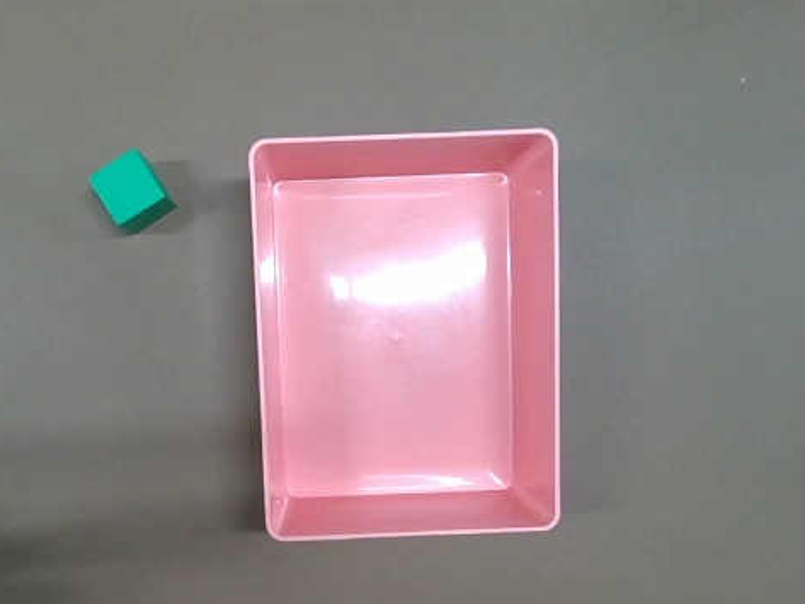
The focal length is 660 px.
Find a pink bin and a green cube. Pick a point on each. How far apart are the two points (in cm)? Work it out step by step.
Pink bin: pixel (405, 247), depth ≈ 61.1 cm
Green cube: pixel (130, 188), depth ≈ 56.4 cm
Gap in the image plane ≈ 24.6 cm
Depth gap = 61.1 − 56.4 = 4.7 cm
Total distance = √(gap in the image plane² + depth gap²) = √(24.6² + 4.7²) = 25.0 cm
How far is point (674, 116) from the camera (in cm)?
59.6
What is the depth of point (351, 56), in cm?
59.3
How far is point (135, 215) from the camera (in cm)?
56.9
